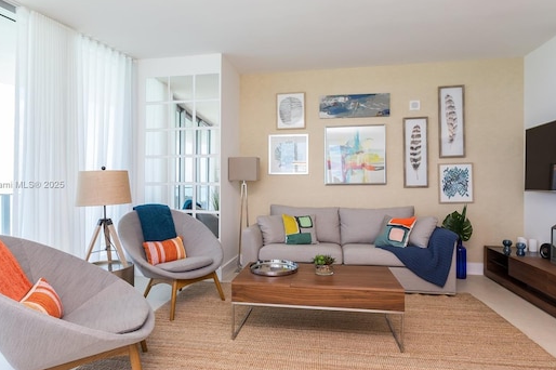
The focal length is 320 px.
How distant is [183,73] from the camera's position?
412 cm

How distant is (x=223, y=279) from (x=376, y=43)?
3335 millimetres

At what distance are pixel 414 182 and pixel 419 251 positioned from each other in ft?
4.02

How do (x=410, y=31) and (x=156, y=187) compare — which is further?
(x=156, y=187)

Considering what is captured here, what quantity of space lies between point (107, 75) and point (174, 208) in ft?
5.87

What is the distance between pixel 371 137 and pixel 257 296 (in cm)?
290

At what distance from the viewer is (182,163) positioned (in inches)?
164

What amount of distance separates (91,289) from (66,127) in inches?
76.0

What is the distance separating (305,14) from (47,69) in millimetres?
2514

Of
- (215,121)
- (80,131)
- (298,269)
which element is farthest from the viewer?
(215,121)

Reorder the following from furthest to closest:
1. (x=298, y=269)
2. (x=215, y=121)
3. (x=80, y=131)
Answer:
(x=215, y=121)
(x=80, y=131)
(x=298, y=269)

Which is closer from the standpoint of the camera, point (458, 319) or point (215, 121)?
point (458, 319)

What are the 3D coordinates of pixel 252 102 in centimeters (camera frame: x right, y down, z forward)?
(-38, -123, 472)

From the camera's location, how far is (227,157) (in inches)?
167

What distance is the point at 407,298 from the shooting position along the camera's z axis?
3.28 metres

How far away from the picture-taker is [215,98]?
4074 mm

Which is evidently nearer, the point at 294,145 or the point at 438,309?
the point at 438,309

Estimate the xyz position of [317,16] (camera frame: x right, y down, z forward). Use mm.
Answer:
(373, -1601, 3050)

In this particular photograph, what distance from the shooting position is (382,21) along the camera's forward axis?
10.3ft

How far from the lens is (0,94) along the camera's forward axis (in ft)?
9.51

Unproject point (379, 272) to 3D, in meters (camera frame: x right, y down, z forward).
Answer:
(0.84, 0.72, 2.67)

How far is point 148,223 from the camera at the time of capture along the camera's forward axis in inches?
122

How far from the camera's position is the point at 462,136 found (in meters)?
4.24
